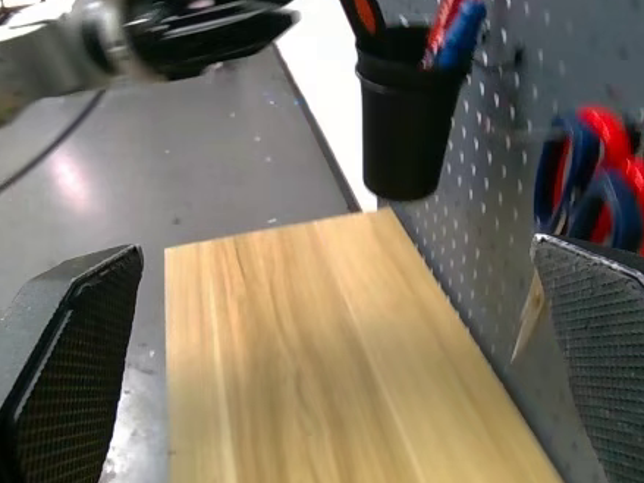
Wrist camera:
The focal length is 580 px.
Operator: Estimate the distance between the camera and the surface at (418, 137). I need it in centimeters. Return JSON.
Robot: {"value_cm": 40.1}
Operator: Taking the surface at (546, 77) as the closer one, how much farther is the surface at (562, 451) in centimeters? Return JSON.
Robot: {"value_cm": 8.3}
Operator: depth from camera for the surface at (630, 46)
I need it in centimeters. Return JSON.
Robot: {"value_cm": 28.9}
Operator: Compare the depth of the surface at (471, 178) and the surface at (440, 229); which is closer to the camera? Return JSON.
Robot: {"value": "surface at (471, 178)"}
